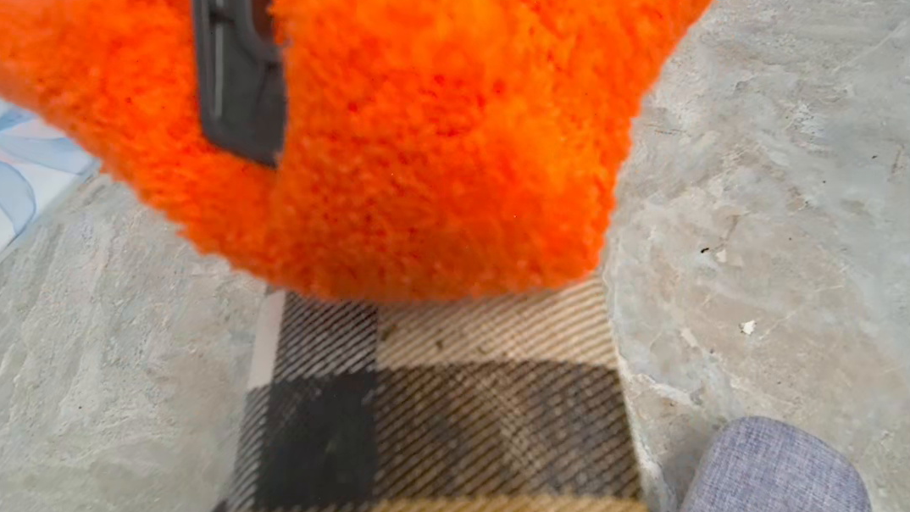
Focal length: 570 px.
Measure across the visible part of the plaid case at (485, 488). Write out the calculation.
Physical size ~ 5.6 cm
Endpoints: (232, 488), (639, 488)
Apparent size = 639 - 232 = 407 px
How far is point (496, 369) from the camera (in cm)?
7.8
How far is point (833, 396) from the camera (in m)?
0.267
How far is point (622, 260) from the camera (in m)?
0.335
